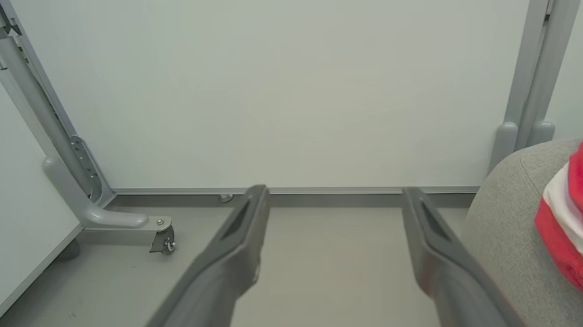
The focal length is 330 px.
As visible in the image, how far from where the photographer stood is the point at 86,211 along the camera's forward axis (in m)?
0.715

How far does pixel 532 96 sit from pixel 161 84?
685 millimetres

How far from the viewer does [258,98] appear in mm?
642

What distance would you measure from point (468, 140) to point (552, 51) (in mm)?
198

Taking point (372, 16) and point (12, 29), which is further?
point (12, 29)

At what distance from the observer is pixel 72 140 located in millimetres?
758

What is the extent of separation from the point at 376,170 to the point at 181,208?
498 millimetres

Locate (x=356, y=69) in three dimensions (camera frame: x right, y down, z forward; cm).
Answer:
(11.6, -16.6, 57.7)

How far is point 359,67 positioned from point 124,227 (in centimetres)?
57.6

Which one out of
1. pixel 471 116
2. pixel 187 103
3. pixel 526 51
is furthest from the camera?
pixel 187 103

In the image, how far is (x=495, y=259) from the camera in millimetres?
314

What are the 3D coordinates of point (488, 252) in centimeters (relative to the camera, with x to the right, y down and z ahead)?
(21.2, 9.6, 33.3)

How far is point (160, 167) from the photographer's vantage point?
77.9 centimetres

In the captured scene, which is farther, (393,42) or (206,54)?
(206,54)

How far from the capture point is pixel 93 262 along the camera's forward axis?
2.439 feet

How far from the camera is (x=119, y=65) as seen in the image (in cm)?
65.2

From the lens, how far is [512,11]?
0.479m

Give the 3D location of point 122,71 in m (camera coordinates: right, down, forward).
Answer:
(-0.320, -0.177, 0.659)

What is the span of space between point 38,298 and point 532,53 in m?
1.022

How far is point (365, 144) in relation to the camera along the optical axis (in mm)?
652

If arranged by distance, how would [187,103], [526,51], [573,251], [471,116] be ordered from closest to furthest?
[573,251], [526,51], [471,116], [187,103]

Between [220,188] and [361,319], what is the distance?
0.429 m
